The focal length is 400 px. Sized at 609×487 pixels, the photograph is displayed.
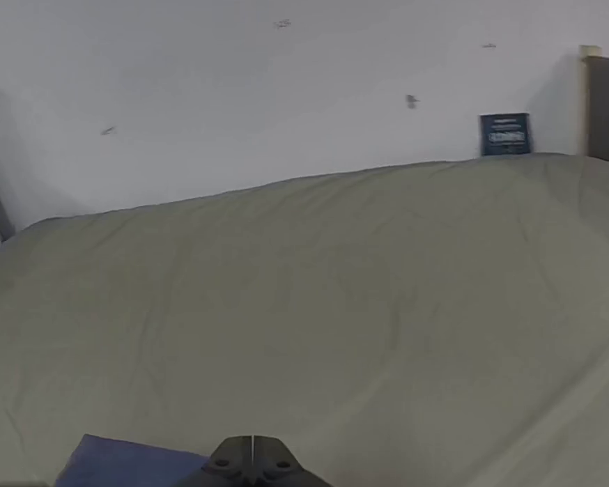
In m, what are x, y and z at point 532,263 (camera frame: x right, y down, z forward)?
(0.378, 0.028, 0.590)

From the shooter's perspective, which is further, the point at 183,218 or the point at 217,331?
the point at 183,218

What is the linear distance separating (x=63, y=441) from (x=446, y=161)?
4.034 ft

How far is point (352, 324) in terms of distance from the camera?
1.753 feet

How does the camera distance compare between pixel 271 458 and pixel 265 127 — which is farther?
pixel 265 127

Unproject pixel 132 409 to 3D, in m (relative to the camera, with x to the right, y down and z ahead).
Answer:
(-0.212, 0.208, 0.434)

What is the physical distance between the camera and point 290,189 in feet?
3.52

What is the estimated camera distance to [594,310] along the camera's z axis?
46.7cm

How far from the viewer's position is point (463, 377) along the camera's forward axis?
42.1 cm

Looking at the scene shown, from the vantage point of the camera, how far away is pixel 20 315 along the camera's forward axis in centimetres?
67.0

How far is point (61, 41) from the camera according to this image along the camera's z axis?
41.15 inches

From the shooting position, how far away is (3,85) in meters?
1.10

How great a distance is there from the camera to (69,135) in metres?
1.20

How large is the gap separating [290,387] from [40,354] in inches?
17.37

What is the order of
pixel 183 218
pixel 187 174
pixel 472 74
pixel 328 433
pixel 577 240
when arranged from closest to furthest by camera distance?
pixel 328 433 < pixel 577 240 < pixel 183 218 < pixel 472 74 < pixel 187 174

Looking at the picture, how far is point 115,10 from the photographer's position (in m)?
1.01

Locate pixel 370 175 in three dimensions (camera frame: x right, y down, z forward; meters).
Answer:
(0.180, -0.185, 1.061)

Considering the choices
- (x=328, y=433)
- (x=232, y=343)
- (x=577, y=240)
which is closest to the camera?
(x=328, y=433)

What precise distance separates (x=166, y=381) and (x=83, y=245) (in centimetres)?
65.7

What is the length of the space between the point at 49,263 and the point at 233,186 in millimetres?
624

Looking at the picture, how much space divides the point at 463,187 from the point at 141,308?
0.76 meters

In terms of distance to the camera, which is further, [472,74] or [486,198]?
[472,74]

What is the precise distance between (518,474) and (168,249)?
0.77 m
